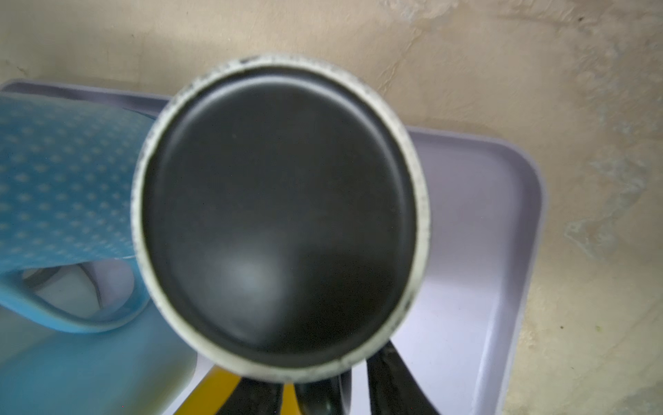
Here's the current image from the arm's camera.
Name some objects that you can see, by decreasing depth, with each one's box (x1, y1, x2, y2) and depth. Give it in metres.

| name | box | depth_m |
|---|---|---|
| lavender plastic tray | [0, 80, 545, 415] | 0.151 |
| yellow object | [175, 367, 301, 415] | 0.140 |

